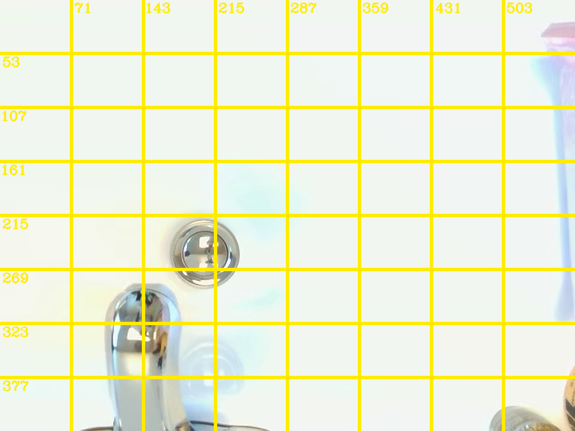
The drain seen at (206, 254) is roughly 5.8 cm across.
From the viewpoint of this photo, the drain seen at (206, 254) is 46.9 cm away.
